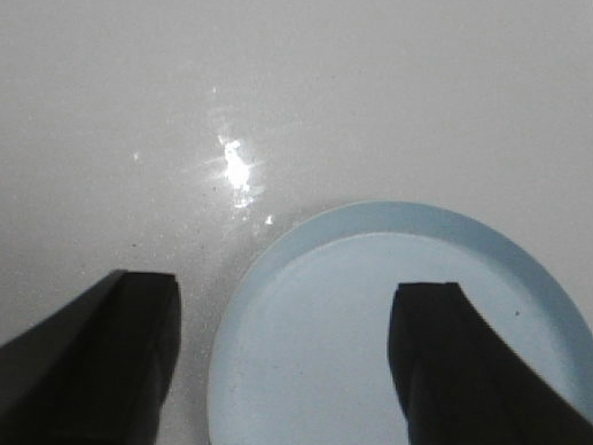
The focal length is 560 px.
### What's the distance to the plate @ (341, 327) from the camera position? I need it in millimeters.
About 285 mm.

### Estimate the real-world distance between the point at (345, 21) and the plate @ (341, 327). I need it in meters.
About 0.20 m.

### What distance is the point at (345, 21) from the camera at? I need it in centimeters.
About 37 cm.

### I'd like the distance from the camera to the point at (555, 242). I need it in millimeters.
About 313 mm.

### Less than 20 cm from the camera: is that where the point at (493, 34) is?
No.

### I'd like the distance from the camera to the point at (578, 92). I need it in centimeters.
About 36 cm.

